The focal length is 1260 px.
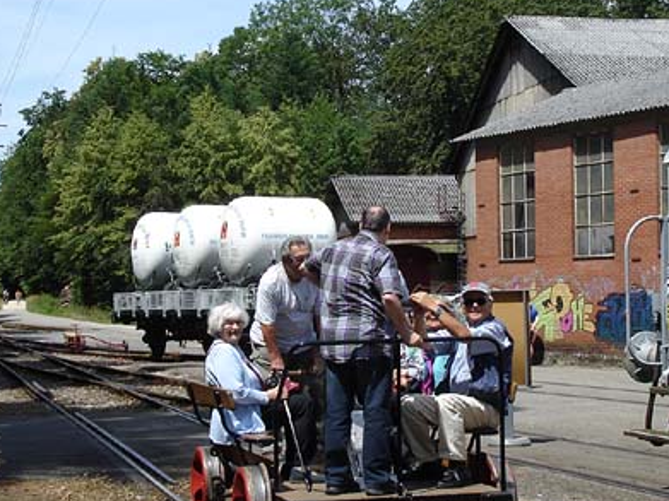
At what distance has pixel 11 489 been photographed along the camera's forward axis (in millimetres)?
11100

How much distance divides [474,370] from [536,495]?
260 cm

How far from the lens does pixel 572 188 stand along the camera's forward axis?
32.3m

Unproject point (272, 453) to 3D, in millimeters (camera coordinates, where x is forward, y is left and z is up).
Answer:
(8350, 408, -1350)

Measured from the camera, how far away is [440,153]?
6308 centimetres

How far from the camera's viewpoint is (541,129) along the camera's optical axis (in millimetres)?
33091

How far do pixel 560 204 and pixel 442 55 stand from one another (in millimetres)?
30167

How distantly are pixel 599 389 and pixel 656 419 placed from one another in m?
6.12

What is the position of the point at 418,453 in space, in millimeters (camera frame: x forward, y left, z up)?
(7827, -522, -1269)

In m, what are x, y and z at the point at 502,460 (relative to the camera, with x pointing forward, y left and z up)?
(7.65, -1.02, -1.28)

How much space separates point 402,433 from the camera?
25.8 feet

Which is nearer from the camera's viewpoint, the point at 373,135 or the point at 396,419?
the point at 396,419

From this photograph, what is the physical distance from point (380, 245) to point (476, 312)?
2.79 m

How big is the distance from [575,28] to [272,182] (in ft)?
82.6

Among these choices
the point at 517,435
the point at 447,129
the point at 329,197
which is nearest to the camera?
the point at 517,435

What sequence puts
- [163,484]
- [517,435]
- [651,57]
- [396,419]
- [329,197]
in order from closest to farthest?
[396,419], [163,484], [517,435], [651,57], [329,197]

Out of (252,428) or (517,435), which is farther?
(517,435)

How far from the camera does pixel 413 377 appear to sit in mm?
8769

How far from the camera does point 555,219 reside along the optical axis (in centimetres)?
3281

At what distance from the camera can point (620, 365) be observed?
95.4 feet

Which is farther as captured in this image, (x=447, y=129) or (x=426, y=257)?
(x=447, y=129)

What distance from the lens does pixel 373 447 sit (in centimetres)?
743

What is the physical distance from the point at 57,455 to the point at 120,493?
3.03m
